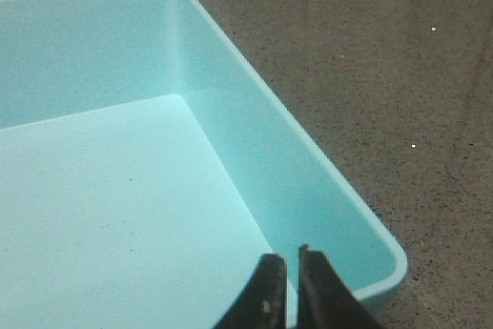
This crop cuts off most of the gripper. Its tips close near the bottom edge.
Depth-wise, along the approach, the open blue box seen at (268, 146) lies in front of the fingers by 0.18 meters.
